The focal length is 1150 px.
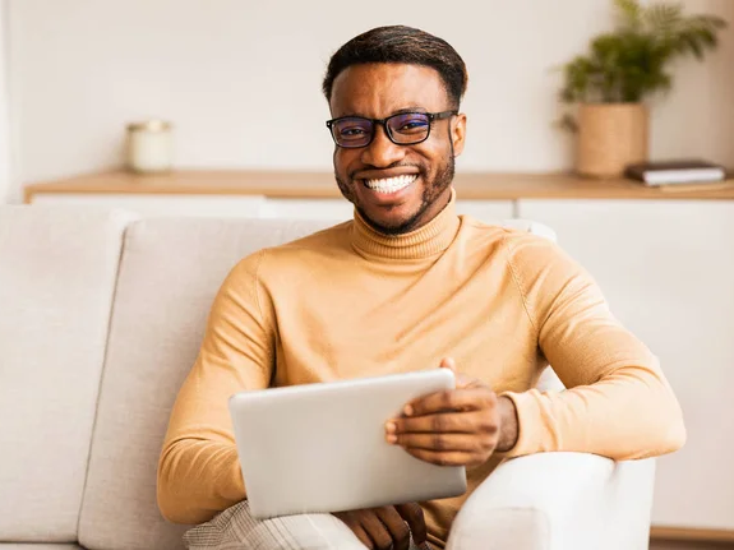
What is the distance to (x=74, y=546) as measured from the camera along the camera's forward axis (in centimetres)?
202

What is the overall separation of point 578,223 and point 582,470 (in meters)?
1.43

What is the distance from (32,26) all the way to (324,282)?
205 centimetres

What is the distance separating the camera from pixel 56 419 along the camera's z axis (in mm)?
2056

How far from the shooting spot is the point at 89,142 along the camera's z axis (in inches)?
140

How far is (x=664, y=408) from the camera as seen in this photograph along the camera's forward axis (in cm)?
165

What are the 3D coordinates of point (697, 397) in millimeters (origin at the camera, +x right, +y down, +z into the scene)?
(838, 310, 2903)

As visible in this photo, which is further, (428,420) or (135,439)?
(135,439)

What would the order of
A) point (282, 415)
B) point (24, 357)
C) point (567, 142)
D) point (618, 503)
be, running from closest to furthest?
point (282, 415) → point (618, 503) → point (24, 357) → point (567, 142)

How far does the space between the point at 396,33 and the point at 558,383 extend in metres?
0.66

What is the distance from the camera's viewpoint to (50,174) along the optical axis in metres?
3.59

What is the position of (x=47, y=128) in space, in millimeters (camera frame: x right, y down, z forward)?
(-990, -455, 3558)

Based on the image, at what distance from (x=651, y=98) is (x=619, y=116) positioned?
7.7 inches

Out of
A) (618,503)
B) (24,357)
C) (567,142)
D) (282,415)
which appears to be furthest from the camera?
(567,142)

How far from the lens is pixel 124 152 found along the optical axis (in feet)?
11.6

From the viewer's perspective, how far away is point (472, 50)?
3.30m

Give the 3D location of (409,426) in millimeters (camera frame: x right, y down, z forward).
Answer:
(53, 190, 1433)

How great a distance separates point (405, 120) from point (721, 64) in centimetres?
171

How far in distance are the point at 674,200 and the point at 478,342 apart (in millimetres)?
1254

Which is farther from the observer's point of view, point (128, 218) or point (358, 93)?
point (128, 218)

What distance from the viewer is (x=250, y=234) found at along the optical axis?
2.15 m

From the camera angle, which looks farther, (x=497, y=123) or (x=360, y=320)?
(x=497, y=123)

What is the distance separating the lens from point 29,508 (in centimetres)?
201
